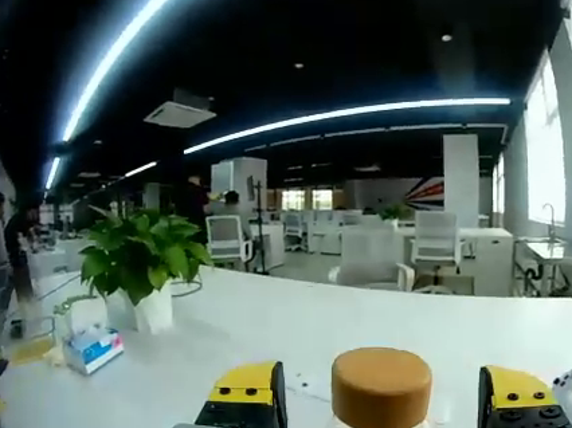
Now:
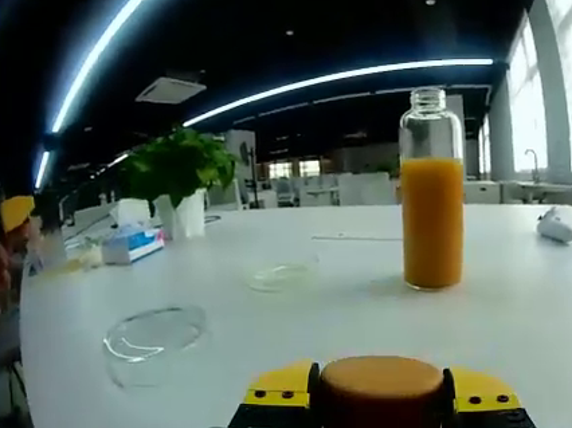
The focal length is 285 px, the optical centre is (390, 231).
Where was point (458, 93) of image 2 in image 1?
[473, 132]
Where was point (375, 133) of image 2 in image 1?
[388, 168]
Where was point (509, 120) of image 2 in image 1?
[525, 162]
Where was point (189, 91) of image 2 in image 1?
[198, 118]
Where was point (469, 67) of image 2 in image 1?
[485, 107]
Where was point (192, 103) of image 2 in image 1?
[202, 129]
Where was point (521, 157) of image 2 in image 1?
[537, 208]
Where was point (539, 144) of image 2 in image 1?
[557, 198]
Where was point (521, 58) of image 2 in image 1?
[540, 99]
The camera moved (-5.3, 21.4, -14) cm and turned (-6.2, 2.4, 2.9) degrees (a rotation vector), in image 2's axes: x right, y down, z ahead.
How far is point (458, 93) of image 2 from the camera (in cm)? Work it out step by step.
In image 1: (473, 132)
Lens distortion: too large to triangulate
Depth by eye ≈ 498.4 cm
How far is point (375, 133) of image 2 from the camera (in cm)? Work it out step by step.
In image 1: (388, 168)
Lens distortion: small
Without the rotation = (388, 168) rotated by (6.2, -2.4, -2.9) degrees = (372, 135)
Disparity in x = 372 - 375 = -3 px, too small to triangulate
Depth by eye ≈ 511.0 cm
